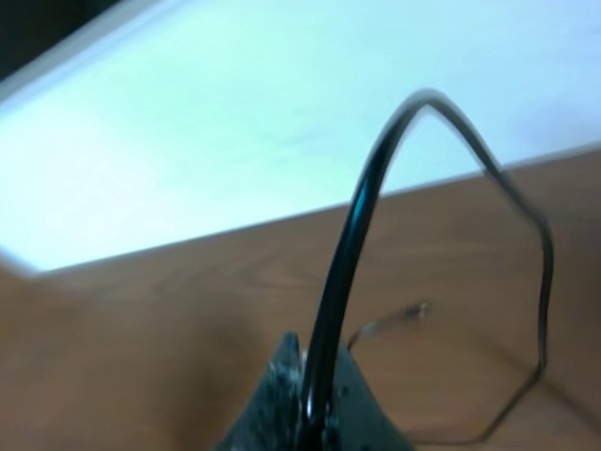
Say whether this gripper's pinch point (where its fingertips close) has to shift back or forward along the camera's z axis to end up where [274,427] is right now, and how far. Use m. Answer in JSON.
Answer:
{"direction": "back", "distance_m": 0.037}

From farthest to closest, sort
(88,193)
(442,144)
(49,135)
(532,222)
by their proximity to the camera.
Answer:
(88,193)
(49,135)
(442,144)
(532,222)

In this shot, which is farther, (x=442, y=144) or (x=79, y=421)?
(x=79, y=421)

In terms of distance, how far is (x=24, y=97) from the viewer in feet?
1.89

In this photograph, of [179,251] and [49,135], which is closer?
[49,135]

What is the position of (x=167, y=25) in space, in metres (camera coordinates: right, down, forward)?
(-0.150, -0.224, 0.453)

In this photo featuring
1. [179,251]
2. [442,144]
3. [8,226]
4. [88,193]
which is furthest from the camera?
[8,226]

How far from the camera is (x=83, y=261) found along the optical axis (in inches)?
37.16

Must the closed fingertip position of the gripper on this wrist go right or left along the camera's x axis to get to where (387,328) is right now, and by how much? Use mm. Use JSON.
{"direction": "right", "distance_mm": 103}

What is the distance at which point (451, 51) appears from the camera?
42.5cm

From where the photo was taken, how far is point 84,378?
702 millimetres

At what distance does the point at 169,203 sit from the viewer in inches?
28.09

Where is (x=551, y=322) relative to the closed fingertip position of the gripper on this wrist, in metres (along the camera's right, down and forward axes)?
(0.248, 0.062, 0.304)

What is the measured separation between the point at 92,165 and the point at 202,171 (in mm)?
196

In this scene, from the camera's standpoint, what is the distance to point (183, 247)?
0.79m

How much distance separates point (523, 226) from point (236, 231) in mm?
463

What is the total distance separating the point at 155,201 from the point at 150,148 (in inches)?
5.04

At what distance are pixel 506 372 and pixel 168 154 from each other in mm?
522

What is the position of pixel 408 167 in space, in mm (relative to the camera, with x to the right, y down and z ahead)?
(149, -80, 559)

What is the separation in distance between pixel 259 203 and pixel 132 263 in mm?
358

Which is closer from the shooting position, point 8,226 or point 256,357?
point 256,357

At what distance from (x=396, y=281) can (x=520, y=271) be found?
0.461 ft

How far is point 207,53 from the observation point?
47.1 cm

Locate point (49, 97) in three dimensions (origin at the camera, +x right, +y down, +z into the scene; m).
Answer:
(-0.352, -0.180, 0.565)

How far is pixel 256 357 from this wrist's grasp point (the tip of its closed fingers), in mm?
480

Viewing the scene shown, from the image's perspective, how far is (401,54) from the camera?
43.6 cm

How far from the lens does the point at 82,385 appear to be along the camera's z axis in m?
0.70
